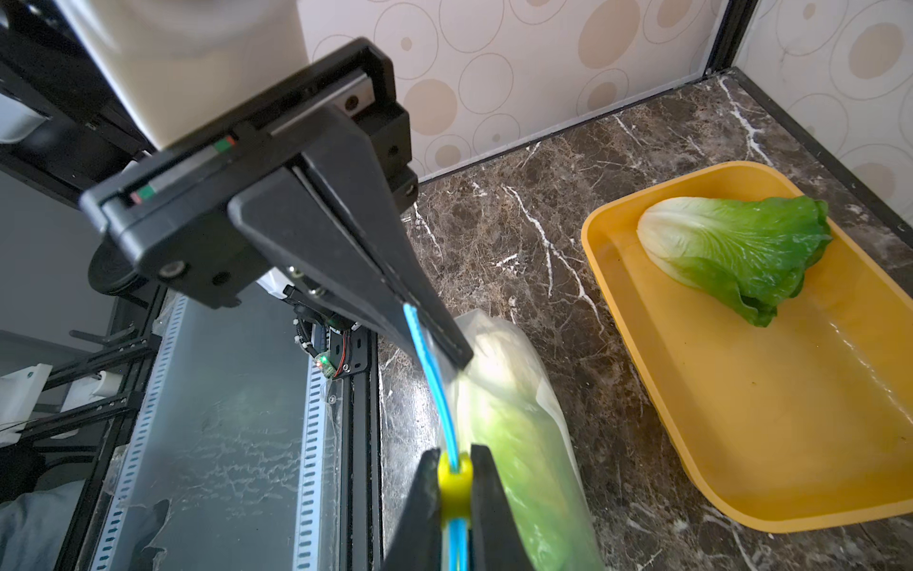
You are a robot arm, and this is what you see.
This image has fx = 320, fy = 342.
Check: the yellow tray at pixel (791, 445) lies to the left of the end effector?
no
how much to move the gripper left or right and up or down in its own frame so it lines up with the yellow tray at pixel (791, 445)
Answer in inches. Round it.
14 inches to the right; 8 inches down
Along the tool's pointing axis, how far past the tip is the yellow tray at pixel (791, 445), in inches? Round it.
7 inches
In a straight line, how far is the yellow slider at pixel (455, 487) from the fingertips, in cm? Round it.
2 centimetres
